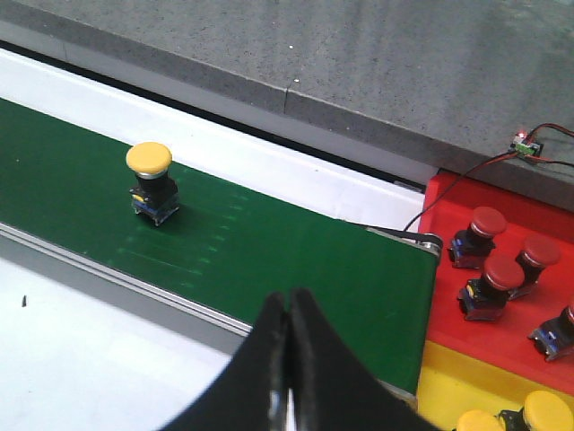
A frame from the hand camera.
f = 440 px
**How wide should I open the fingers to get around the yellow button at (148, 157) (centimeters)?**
Around 3.7 cm

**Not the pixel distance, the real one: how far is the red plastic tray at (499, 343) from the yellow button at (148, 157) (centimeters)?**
Around 39.6 cm

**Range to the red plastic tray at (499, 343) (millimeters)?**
Around 464 mm

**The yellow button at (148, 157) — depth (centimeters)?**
Around 38.1 cm

